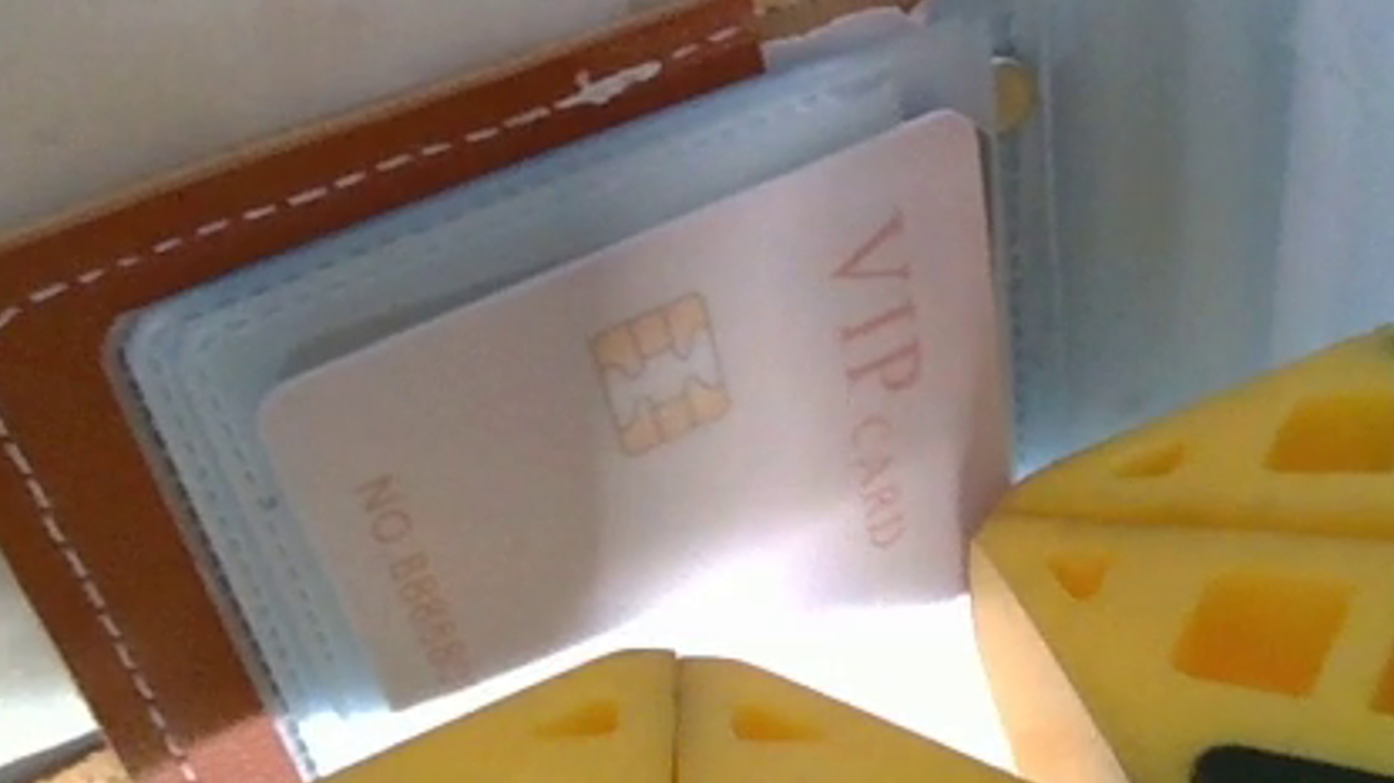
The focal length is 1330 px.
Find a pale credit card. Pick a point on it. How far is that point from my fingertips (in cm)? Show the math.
Where the fingertips would meet: at (677, 722), depth: about 9.4 cm
Pale credit card: at (750, 394), depth: about 9.9 cm
Ahead = object depth - fingertip depth = 9.9 - 9.4 = 0.5 cm
Right of the fingertips: about 0.5 cm
Down from the fingertips: about -2.3 cm
Straight-line distance = sqrt(ahead^2 + right^2 + down^2) = sqrt(0.5^2 + 0.5^2 + (-2.3)^2) = 2.4 cm
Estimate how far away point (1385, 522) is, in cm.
9.0
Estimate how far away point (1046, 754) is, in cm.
9.7
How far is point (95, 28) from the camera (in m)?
0.077
